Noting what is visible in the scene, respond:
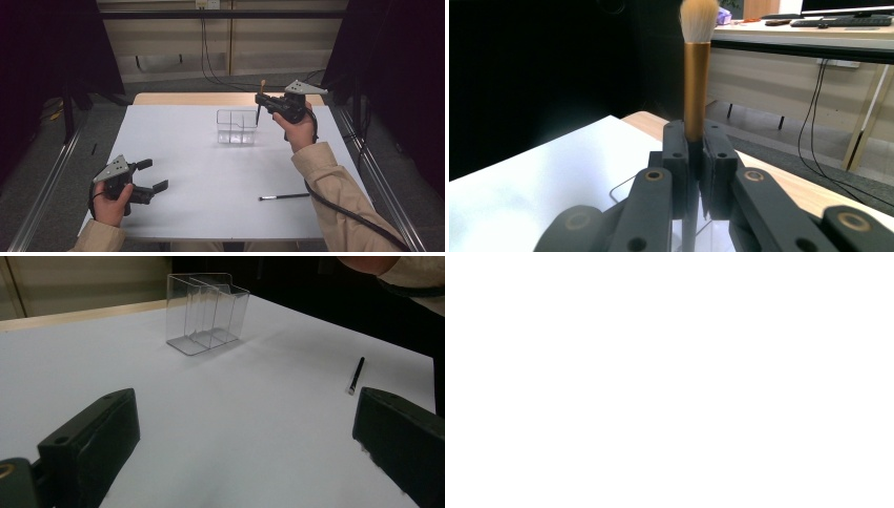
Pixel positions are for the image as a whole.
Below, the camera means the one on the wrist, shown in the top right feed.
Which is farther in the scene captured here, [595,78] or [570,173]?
[595,78]

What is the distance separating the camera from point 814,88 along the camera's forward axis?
3.946 ft

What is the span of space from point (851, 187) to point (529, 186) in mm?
1461

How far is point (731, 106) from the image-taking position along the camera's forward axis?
6.913ft

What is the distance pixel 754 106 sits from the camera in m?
1.51

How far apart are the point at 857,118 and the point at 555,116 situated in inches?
59.99

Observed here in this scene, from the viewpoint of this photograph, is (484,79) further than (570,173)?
Yes

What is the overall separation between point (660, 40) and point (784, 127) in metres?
1.15

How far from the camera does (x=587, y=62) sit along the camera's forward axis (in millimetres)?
1286

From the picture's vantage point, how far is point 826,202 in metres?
0.34

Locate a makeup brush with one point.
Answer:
[696, 79]

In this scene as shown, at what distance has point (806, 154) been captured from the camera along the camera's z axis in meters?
1.46

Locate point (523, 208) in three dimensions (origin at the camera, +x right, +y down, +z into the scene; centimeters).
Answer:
(-22.7, 12.7, 34.7)

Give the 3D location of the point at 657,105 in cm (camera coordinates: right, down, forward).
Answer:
(-9.8, -14.2, 162.7)

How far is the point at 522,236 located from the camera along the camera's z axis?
0.30 meters

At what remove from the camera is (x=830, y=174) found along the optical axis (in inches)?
50.71

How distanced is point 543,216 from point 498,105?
0.82 metres

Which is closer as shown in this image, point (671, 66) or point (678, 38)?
point (678, 38)
